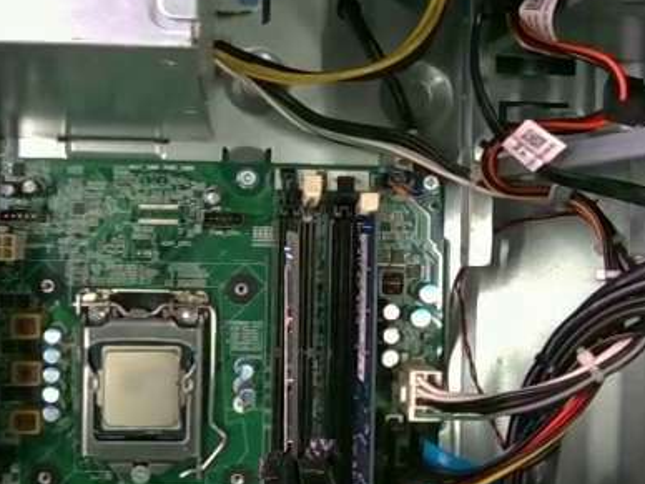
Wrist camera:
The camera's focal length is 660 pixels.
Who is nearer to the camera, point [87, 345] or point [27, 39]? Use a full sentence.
Between point [87, 345] and point [27, 39], the one that comes first in depth is point [27, 39].

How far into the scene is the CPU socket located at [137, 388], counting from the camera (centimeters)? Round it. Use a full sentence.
The depth of the CPU socket located at [137, 388] is 25 centimeters.

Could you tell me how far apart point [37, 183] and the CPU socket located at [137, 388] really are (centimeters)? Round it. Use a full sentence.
As the crow flies, point [37, 183] to the CPU socket located at [137, 388] is 9 centimeters.

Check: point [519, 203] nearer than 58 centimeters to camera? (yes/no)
Yes.

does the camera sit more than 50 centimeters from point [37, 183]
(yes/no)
No.

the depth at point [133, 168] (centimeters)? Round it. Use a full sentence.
The estimated depth of point [133, 168] from the camera is 25 centimeters.

